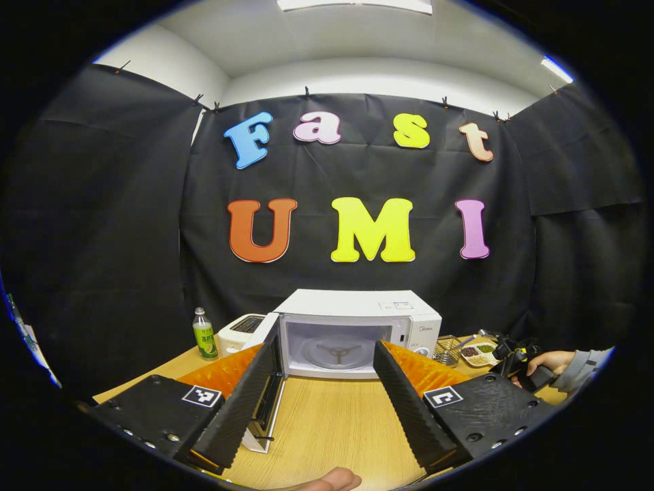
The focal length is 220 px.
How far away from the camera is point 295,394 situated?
1.386 ft

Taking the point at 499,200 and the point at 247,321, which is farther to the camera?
the point at 499,200

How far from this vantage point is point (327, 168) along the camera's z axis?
0.896 metres

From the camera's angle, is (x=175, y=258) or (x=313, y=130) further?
(x=313, y=130)

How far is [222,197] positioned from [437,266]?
100.4cm

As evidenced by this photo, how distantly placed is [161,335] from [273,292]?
1.952 ft

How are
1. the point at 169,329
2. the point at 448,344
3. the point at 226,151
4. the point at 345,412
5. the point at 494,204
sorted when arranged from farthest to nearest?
the point at 226,151 > the point at 494,204 > the point at 169,329 > the point at 448,344 > the point at 345,412

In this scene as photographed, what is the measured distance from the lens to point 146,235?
0.679m

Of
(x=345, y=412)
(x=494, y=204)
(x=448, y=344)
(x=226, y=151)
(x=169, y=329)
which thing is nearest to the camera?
(x=345, y=412)

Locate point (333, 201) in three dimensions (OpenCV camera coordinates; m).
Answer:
(0.027, -0.206, 0.882)

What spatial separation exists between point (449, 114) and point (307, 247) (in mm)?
1141

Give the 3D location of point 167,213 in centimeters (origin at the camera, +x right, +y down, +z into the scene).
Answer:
(-71.4, -16.5, 77.9)

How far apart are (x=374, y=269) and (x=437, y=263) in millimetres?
274

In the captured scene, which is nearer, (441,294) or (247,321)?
(247,321)

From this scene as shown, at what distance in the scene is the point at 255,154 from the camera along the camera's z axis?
0.912 m

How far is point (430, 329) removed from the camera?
42.4 centimetres

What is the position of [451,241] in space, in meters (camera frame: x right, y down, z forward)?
(0.529, -0.023, 0.821)

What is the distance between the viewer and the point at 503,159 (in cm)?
80.5

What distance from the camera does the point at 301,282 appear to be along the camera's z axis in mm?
851

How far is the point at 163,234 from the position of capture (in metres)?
0.762

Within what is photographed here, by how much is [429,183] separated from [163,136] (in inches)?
50.38

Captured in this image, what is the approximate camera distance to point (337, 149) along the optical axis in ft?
2.949

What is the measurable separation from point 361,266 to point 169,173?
0.994 metres
